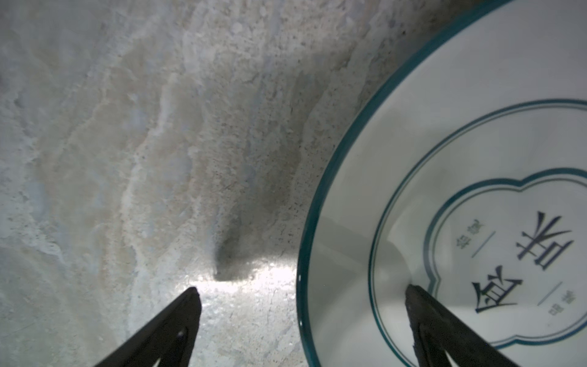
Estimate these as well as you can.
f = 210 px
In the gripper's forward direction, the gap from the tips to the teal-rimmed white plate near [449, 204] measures 0.5 inches.
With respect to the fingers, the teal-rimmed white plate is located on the right.
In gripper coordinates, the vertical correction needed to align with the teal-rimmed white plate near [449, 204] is 1.5 inches up.
